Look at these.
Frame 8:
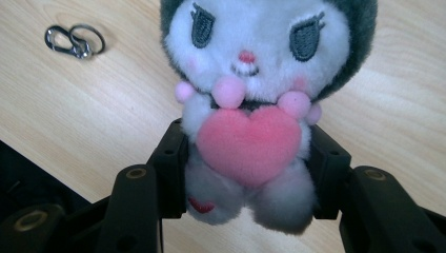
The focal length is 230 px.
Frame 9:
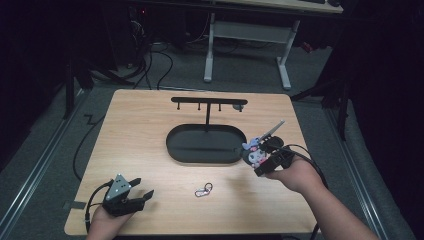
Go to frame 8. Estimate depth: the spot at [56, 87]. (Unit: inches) 8.7
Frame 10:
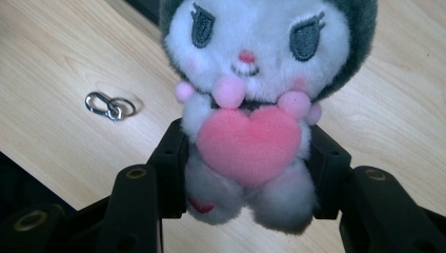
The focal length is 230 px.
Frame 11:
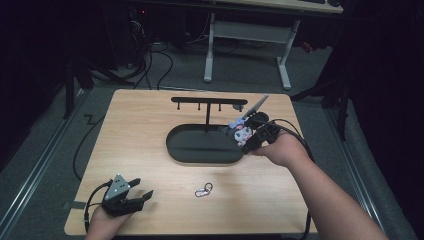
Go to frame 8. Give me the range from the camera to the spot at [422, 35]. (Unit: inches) 7.7
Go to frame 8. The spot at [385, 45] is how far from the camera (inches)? 7.8
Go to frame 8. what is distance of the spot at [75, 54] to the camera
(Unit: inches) 8.2
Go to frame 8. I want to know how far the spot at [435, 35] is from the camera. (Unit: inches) 7.7
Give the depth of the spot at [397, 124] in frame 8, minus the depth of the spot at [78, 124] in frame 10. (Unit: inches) -2.5
